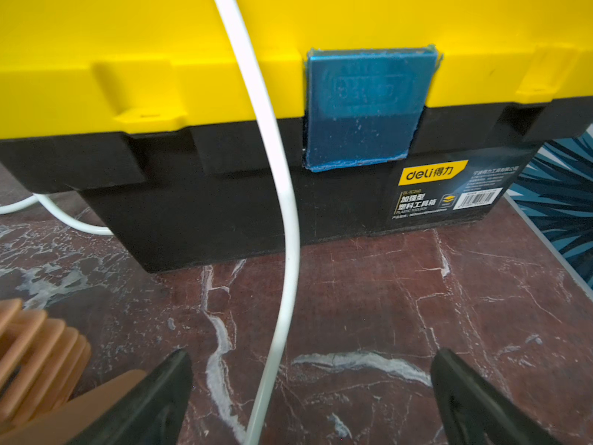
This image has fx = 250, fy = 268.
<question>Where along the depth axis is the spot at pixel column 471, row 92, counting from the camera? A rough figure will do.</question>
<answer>5in</answer>
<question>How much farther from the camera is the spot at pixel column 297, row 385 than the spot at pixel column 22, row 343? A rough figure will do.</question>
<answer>2in</answer>
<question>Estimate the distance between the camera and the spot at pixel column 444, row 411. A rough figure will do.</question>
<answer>3in</answer>
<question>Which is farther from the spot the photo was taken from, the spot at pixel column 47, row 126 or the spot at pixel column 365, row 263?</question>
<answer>the spot at pixel column 365, row 263</answer>
